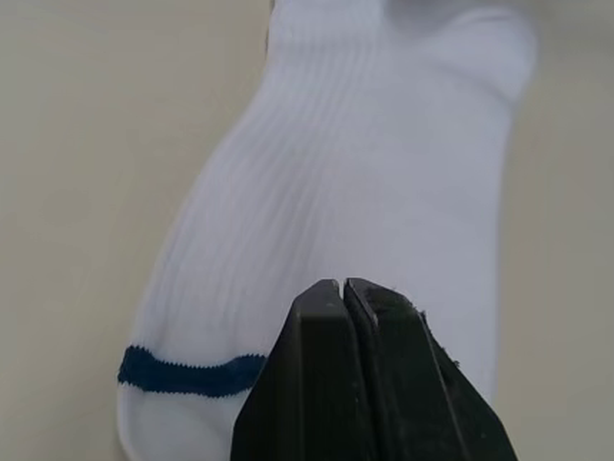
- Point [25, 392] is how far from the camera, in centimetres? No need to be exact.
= 11
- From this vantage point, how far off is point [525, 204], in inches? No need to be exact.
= 6
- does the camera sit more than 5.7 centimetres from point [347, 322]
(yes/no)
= Yes
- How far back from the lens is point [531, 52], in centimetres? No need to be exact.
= 21
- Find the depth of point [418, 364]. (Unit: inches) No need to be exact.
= 3
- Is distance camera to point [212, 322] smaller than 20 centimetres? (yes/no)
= Yes
